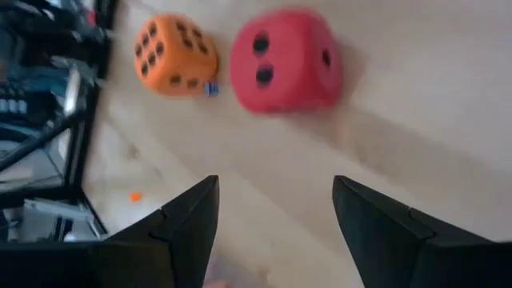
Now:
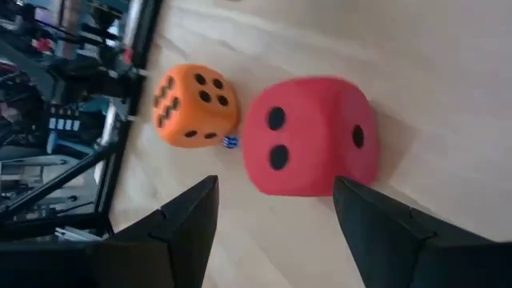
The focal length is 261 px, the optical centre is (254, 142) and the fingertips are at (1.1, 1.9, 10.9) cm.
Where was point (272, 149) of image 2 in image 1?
[259, 70]
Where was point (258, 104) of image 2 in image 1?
[245, 33]
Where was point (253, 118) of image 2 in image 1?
[239, 47]
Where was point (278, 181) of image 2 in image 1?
[264, 97]
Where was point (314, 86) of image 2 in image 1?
[290, 15]
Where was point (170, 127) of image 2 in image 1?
[155, 72]
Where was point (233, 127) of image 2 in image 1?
[213, 74]
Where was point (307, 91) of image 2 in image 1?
[285, 19]
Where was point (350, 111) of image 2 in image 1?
[320, 36]
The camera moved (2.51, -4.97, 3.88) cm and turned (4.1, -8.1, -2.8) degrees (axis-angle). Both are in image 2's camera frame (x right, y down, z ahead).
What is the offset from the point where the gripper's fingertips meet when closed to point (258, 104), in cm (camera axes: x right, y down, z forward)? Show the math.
Match in image 1: (245, 33)
Lens distortion: small
Without the rotation = (245, 33) rotated by (-4.1, 8.1, 2.8) degrees = (287, 54)
Shift in y = 54 - 104 = -50 px
Pixels from centre = 54 - 142 = -88 px
Depth = (focal length × move down - pixels from centre × move ahead) / shift = (261 × (-4.97) - (-88) × 3.88) / (-50) = (-1297.17 - (-341.44)) / (-50) = -955.73 / (-50) = 19.1 cm
Right of the camera = (x - centre x) × depth / focal length = (258 - 254) × 19.1 / 261 = 0.3 cm
Down from the camera = (y - centre y) × depth / focal length = (104 - 142) × 19.1 / 261 = -2.8 cm
From the fingertips = (right, down, depth) - fingertips = (0.3, -2.8, 19.1) - (1.1, 1.9, 10.9) = (-0.8, -4.7, 8.2) cm
If I closed now, would that point be between the fingertips? no
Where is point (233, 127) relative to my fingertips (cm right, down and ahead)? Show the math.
Match in image 1: (213, 74)
Lens distortion: small
Without the rotation = (213, 74) rotated by (-4.1, 8.1, 2.8) degrees = (253, 93)
Shift in y = 93 - 127 = -34 px
Pixels from centre = 93 - 142 = -49 px
Depth = (focal length × move down - pixels from centre × move ahead) / shift = (261 × (-4.97) - (-49) × 3.88) / (-34) = (-1297.17 - (-190.12)) / (-34) = -1107.05 / (-34) = 32.6 cm
Right of the camera = (x - centre x) × depth / focal length = (233 - 254) × 32.6 / 261 = -2.6 cm
Down from the camera = (y - centre y) × depth / focal length = (127 - 142) × 32.6 / 261 = -1.9 cm
From the fingertips = (right, down, depth) - fingertips = (-2.6, -1.9, 32.6) - (1.1, 1.9, 10.9) = (-3.7, -3.8, 21.7) cm
If I closed now, would that point be between the fingertips? no
